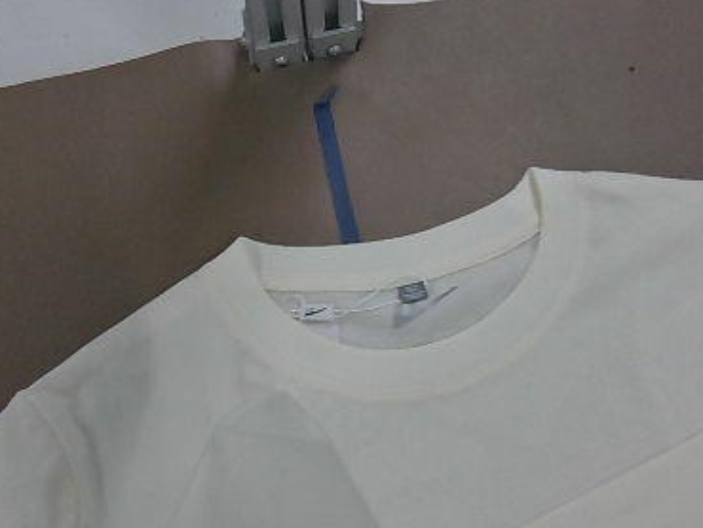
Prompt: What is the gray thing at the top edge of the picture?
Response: A robot gripper's jaws

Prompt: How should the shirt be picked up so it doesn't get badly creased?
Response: Hold it gently by both shoulders and lift it evenly.

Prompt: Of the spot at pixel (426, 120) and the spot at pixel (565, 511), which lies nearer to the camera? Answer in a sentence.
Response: In the comparison between the spot at pixel (426, 120) and the spot at pixel (565, 511), the closer to the camera is the spot at pixel (565, 511).

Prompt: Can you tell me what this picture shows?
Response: A pale crew-neck shirt lies on a brown surface with a strip of blue tape, below a pair of gray gripper jaws.

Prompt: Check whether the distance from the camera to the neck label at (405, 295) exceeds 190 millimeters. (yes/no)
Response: Yes

